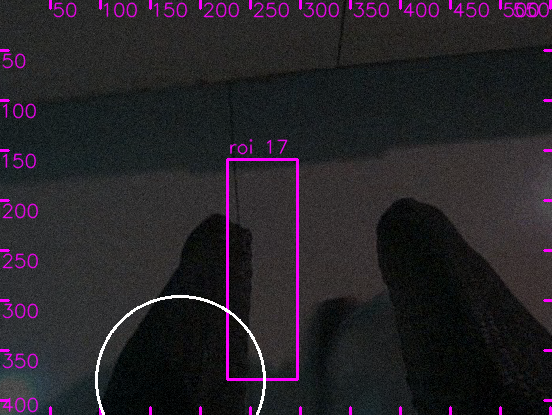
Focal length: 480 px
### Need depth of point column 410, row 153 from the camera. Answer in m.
0.629

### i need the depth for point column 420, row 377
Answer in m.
0.078

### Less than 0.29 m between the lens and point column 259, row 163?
no

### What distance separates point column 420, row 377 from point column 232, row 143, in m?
0.591

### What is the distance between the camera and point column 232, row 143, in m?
0.651

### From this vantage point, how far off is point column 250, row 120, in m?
0.650

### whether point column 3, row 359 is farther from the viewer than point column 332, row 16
yes

